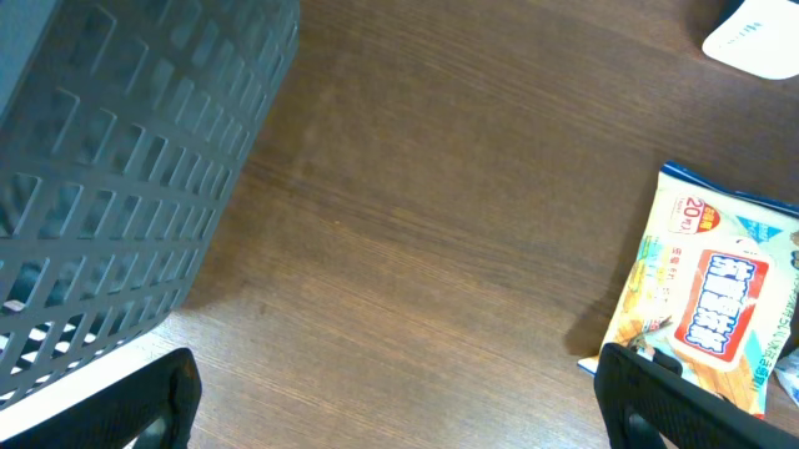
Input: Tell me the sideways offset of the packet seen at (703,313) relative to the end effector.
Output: 27.1 cm right
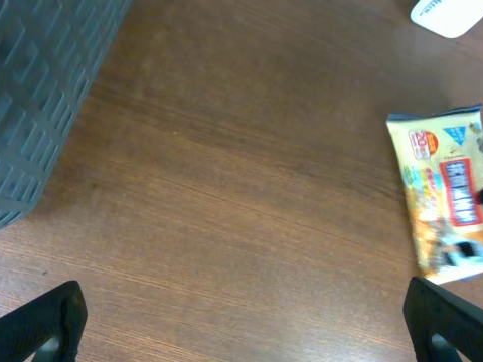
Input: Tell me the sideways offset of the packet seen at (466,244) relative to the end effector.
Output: 27.1 cm right
